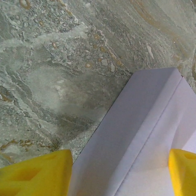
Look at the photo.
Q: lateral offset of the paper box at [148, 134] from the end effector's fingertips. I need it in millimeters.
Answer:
Right 15 mm.
